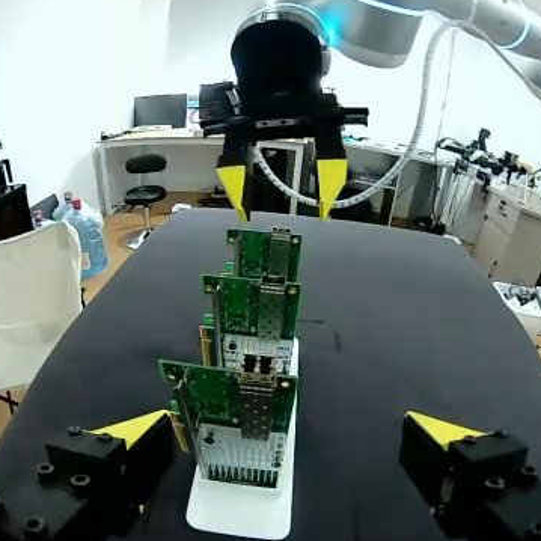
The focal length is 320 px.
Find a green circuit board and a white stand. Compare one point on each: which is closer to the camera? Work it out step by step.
Green circuit board: at (262, 252), depth ≈ 27.2 cm
White stand: at (243, 511), depth ≈ 20.6 cm
Compare the depths: 20.6 < 27.2
Closer to the camera: white stand
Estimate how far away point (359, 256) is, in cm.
57.3
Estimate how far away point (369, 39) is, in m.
0.257
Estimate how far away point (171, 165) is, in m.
2.775
